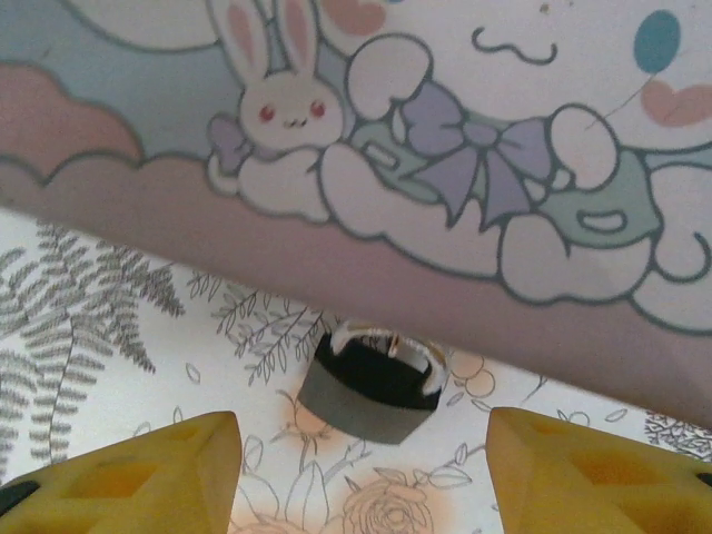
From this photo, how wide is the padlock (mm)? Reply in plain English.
Just about 38 millimetres.
